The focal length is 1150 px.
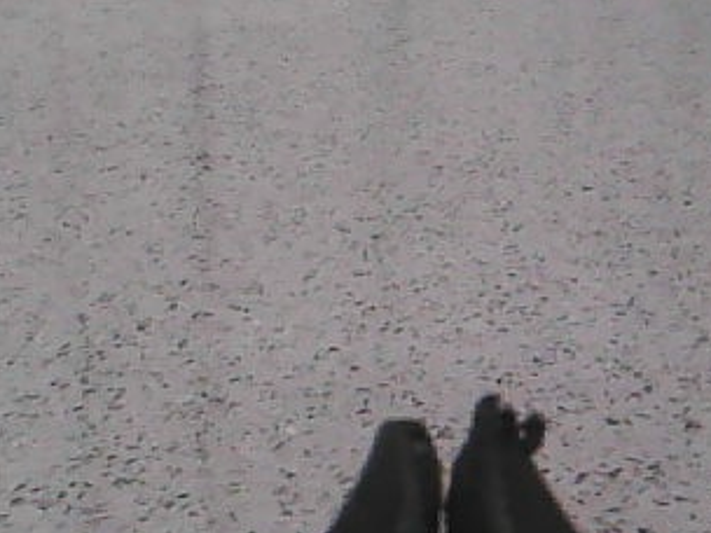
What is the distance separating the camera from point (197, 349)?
288 mm

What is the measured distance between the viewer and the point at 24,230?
34.5 centimetres

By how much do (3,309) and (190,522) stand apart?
10.0 centimetres

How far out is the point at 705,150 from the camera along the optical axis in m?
0.39

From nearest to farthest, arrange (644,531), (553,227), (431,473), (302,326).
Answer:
(431,473) → (644,531) → (302,326) → (553,227)

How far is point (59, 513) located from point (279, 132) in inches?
7.70

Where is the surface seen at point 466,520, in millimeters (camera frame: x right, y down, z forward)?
(9, 21, 96)

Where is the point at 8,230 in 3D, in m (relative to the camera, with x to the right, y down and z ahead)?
(-0.100, -0.011, 0.345)

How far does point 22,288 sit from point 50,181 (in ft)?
0.22

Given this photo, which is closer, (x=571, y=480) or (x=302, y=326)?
(x=571, y=480)

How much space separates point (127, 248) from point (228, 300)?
44 millimetres

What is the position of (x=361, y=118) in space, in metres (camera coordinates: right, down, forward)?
(0.002, -0.054, 0.417)

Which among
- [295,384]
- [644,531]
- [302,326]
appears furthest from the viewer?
[302,326]

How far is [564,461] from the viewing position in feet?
0.81

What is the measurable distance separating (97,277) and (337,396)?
0.09 metres

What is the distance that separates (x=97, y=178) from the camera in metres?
0.38

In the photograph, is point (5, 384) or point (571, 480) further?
point (5, 384)

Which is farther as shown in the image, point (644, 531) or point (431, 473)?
point (644, 531)

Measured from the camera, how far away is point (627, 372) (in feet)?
0.90

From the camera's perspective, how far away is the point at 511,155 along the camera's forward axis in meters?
0.39

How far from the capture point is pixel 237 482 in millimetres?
245

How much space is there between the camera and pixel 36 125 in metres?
0.41

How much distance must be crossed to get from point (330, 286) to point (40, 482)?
9.4cm
